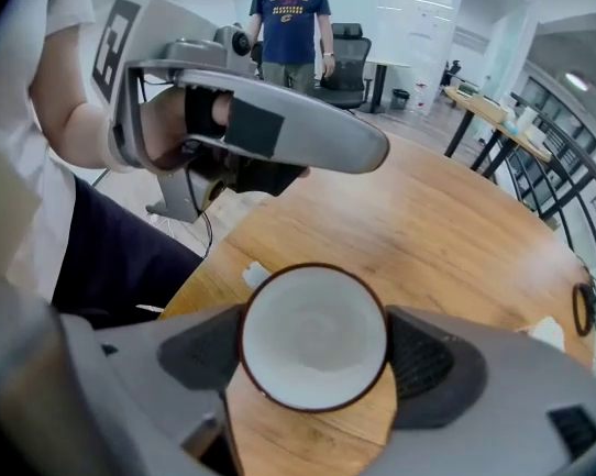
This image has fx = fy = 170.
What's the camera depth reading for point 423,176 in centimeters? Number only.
26.1

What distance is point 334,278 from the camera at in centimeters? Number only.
8.2

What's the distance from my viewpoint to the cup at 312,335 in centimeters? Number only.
7.9

